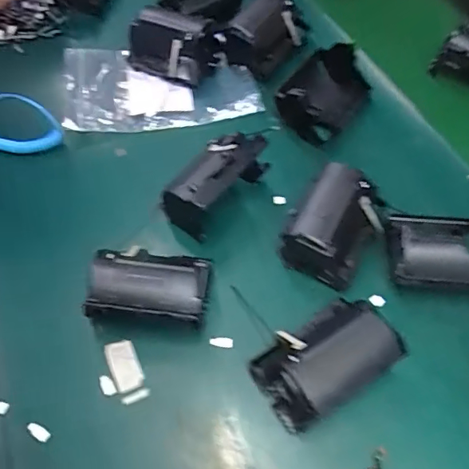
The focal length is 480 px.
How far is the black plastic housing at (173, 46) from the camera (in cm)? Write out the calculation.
Opposite edges: (169, 10), (169, 80)
Actual size ≈ 5.8 cm
Size in pixels = 80 - 10 = 70 px
Depth = focal length · actual size / size in pixels = 480 · 5.8 / 70 = 39.8 cm
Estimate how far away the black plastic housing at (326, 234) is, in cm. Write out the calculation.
Opposite edges: (361, 170), (297, 271)
Actual size ≈ 7.5 cm
Size in pixels = √((361 - 297)² + (271 - 170)²) = 120 px
Depth = focal length · actual size / size in pixels = 480 · 7.5 / 120 = 30.0 cm
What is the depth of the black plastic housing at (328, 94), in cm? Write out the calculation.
Opposite edges: (281, 119), (353, 47)
Actual size ≈ 8.0 cm
Size in pixels = √((353 - 281)² + (119 - 47)²) = 102 px
Depth = focal length · actual size / size in pixels = 480 · 8.0 / 102 = 37.6 cm
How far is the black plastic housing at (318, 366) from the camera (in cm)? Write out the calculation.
Opposite edges: (272, 410), (391, 325)
Actual size ≈ 7.9 cm
Size in pixels = √((391 - 272)² + (410 - 325)²) = 146 px
Depth = focal length · actual size / size in pixels = 480 · 7.9 / 146 = 26.0 cm
